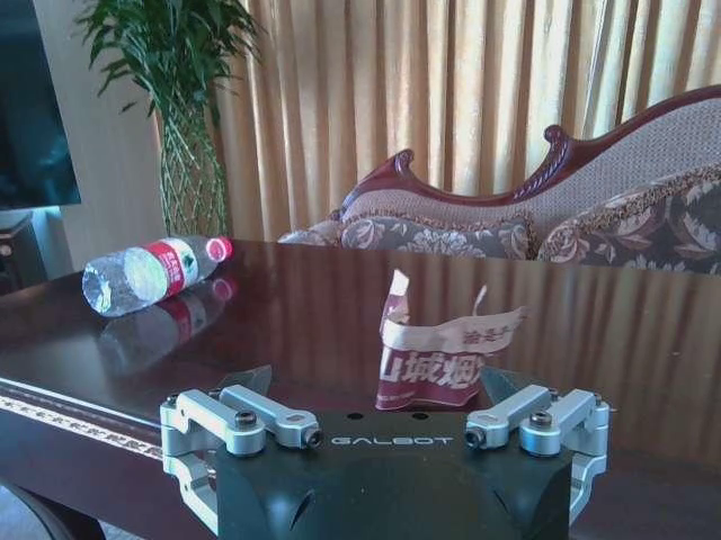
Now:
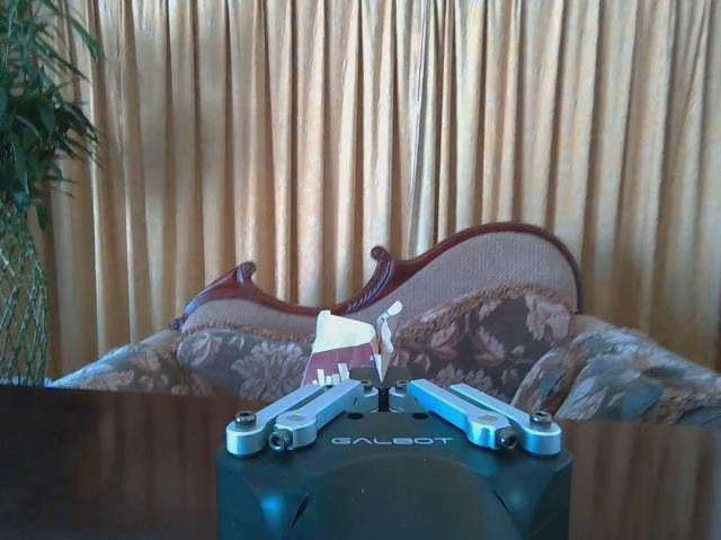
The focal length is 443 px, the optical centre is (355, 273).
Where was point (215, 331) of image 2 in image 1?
[378, 218]
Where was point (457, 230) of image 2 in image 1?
[653, 102]
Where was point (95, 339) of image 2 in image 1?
[261, 232]
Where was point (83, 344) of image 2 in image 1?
[252, 235]
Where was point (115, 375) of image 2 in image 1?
hidden
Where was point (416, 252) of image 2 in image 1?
[593, 134]
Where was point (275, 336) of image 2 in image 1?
[437, 224]
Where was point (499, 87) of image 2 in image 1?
out of view
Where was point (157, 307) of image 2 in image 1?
[313, 202]
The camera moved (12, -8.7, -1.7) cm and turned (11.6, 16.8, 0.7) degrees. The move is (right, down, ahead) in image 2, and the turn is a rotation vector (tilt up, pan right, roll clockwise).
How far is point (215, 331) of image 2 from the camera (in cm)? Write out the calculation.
Match in image 1: (378, 218)
Lens distortion: small
Without the rotation = (378, 218) rotated by (-11.6, -16.8, -0.7) degrees = (246, 309)
Disparity in x = 246 - 215 = 31 px
Pixels from centre = 246 - 355 = -109 px
Depth = (focal length × move right - pixels from centre × move ahead) / disparity = (443 × 12 - (-109) × (-1.7)) / 31 = (5316 - 185.3) / 31 = 5130.7 / 31 = 165.5 cm
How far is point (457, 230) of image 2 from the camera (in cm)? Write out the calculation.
Match in image 1: (653, 102)
Lens distortion: small
Without the rotation = (653, 102) rotated by (-11.6, -16.8, -0.7) degrees = (481, 212)
Disparity in x = 481 - 457 = 24 px
Pixels from centre = 481 - 355 = 126 px
Depth = (focal length × move right - pixels from centre × move ahead) / disparity = (443 × 12 - 126 × (-1.7)) / 24 = (5316 - (-214.2)) / 24 = 5530.2 / 24 = 230.4 cm
